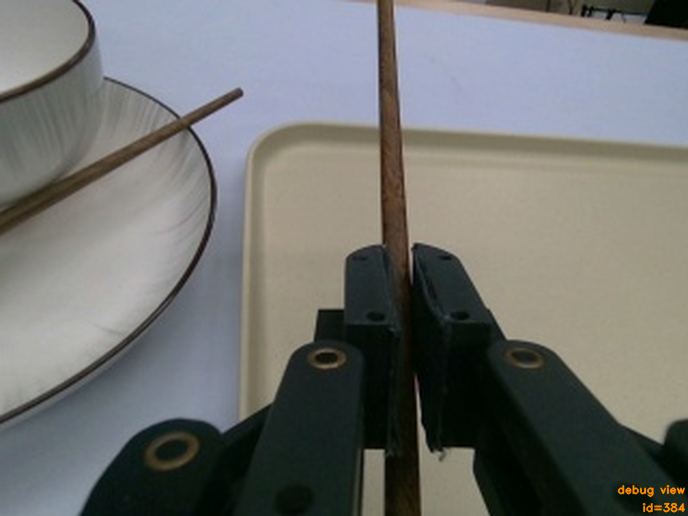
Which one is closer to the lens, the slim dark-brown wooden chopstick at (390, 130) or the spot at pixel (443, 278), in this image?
The spot at pixel (443, 278)
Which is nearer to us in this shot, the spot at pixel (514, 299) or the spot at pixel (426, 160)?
The spot at pixel (514, 299)
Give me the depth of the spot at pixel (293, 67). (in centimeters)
30.3 cm
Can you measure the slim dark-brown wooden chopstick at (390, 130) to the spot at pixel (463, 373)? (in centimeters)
7.4 cm
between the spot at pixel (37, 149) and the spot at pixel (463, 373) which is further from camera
The spot at pixel (37, 149)
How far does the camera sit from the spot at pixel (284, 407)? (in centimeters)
6.0 cm
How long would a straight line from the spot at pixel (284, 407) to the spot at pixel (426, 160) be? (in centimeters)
21.3 cm
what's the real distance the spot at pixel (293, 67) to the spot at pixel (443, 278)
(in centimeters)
25.6 cm
